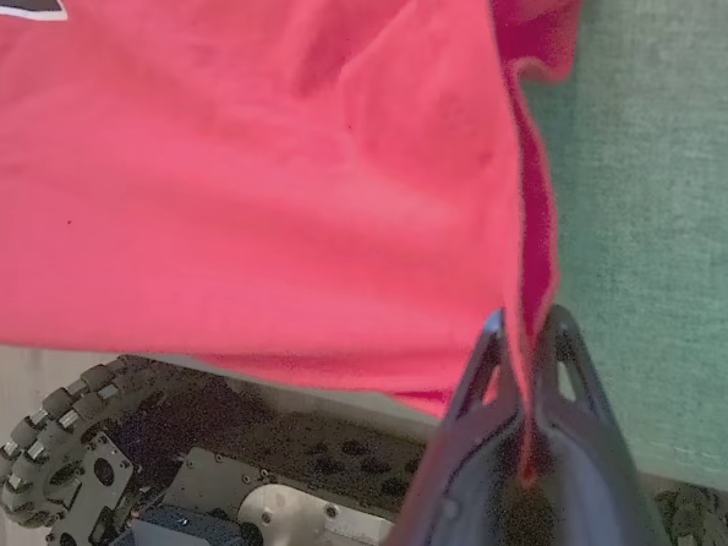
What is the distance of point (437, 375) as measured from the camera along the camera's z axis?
0.476 ft

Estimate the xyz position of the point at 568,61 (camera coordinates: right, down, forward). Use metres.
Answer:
(0.043, -0.045, 0.122)

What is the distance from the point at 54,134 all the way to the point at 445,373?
0.479 ft

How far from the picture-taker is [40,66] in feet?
0.680

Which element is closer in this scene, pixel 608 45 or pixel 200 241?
pixel 608 45

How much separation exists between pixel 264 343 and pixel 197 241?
0.038 meters

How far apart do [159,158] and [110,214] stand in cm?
3.0

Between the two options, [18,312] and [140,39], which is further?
[18,312]

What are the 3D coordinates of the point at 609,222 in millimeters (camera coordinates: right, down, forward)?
(55, -12, 128)

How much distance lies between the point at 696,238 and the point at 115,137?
0.536ft

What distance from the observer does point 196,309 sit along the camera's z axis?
185mm

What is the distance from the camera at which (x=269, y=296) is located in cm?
17.1

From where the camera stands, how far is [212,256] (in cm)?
18.4

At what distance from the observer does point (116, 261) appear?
8.13 inches

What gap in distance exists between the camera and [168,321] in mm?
192

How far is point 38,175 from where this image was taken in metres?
0.219

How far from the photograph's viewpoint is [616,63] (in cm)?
11.8

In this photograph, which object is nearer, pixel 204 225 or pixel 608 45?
pixel 608 45

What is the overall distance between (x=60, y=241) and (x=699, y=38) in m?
0.198

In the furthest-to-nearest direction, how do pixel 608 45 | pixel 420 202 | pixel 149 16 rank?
pixel 149 16 → pixel 420 202 → pixel 608 45

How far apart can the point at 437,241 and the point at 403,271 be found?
0.044ft

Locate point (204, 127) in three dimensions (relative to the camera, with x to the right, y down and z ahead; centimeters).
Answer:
(-4.1, -3.9, 17.6)

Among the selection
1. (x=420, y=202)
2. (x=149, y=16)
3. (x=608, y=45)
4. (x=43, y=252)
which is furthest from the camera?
(x=43, y=252)
